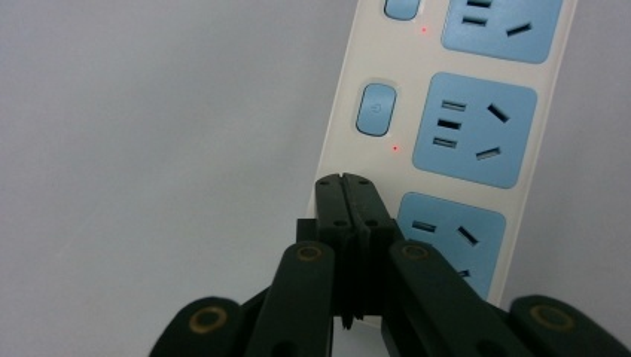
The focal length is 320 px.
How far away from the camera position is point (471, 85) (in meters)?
0.109

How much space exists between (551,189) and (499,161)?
0.044 meters

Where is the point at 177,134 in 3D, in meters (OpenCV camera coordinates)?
(-0.069, -0.022, 0.160)

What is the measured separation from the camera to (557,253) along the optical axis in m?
0.130

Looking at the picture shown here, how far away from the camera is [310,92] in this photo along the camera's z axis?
0.150 m

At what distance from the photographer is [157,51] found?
16.4 cm

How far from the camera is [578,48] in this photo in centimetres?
13.1

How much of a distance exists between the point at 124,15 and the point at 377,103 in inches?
5.74

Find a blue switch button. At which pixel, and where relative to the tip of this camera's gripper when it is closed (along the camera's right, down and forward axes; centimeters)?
[375,109], offset (1.2, -3.2, 0.1)

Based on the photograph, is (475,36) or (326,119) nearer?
(475,36)

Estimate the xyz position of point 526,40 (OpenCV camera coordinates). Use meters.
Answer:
(0.070, -0.046, 0.106)

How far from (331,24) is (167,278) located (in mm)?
145

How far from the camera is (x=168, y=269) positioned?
0.520 ft

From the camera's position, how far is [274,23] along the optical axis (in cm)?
15.4

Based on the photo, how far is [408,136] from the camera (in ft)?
0.368

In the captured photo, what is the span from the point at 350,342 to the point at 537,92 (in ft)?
0.390

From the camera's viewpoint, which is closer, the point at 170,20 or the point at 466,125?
the point at 466,125

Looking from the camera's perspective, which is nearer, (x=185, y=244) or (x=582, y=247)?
(x=582, y=247)
